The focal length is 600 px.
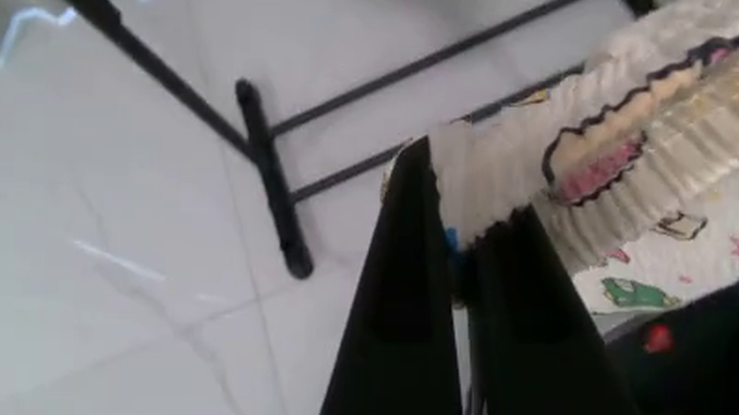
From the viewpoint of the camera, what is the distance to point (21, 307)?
3.608 ft

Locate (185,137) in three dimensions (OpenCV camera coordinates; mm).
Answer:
(-351, -134, 1148)

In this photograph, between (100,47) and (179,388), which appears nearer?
(179,388)

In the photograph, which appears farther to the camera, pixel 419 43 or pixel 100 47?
pixel 100 47

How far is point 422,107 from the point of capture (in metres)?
1.050

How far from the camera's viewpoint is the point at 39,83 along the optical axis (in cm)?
128.3

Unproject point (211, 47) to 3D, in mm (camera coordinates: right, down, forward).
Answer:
(-322, -327, 1212)

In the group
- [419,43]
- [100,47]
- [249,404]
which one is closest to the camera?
[249,404]

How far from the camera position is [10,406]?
1033 millimetres

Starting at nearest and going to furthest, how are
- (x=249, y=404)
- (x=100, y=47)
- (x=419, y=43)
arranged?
(x=249, y=404), (x=419, y=43), (x=100, y=47)

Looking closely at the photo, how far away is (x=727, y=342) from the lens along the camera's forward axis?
60.6 centimetres

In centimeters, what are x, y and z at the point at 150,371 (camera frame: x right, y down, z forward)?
(-35.6, 26.7, 99.9)

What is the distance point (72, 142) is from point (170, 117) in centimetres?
21.3

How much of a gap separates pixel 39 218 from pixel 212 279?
40.1cm

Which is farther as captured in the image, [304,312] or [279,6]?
[279,6]

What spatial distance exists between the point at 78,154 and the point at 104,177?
92mm

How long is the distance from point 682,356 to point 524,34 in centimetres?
64.4

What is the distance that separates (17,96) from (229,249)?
2.122 feet

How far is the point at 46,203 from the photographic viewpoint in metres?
1.170

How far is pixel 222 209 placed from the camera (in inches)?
42.25

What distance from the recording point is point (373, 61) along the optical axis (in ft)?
3.636

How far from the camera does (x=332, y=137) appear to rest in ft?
3.518

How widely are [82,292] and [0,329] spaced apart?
162 mm
